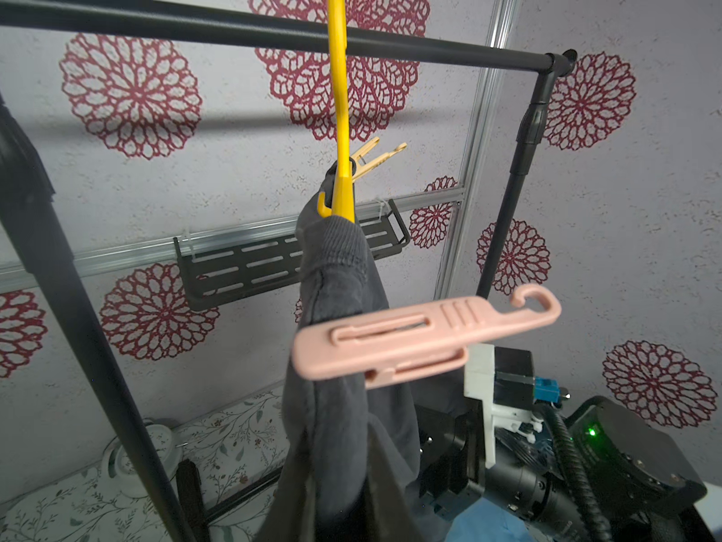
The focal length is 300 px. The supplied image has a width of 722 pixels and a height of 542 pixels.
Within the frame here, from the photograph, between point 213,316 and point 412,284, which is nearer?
point 213,316

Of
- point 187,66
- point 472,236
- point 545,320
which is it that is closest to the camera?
point 545,320

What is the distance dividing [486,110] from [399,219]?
1.189ft

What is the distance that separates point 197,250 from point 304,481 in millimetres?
523

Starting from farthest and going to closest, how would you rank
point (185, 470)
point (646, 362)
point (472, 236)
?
point (472, 236), point (646, 362), point (185, 470)

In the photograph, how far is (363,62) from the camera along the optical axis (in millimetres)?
574

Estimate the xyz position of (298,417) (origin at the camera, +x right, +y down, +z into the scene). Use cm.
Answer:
(-1.6, 3.5, 7.6)

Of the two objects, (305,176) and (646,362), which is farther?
(646,362)

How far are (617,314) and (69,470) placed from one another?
1.19 m

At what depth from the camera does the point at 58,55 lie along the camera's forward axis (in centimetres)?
35.1

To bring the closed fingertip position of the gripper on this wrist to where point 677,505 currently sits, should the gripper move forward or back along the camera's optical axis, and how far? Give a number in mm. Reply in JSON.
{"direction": "forward", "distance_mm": 96}

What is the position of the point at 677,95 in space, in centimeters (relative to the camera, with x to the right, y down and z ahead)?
(54.1, -28.2, 54.9)

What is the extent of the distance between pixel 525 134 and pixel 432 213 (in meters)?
0.42

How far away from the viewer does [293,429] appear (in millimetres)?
79

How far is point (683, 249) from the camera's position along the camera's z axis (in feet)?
1.93

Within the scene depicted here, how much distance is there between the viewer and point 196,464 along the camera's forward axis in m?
0.60

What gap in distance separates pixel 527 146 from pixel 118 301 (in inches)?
27.68

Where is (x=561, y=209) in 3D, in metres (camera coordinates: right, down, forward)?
(0.466, -0.135, 0.734)

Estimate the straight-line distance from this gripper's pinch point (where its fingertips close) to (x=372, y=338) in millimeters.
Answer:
39

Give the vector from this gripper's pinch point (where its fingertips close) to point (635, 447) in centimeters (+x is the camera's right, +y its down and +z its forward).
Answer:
(18.5, 5.9, 11.5)

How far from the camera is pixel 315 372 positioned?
7.0cm

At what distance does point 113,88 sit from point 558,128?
83.3 cm

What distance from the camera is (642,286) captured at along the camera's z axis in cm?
64.8

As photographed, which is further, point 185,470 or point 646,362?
point 646,362

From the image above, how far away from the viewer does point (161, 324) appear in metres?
0.57

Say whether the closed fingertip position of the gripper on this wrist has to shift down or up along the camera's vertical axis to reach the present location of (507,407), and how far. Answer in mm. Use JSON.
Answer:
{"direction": "down", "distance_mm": 34}

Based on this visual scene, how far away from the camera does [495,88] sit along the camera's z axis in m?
0.77
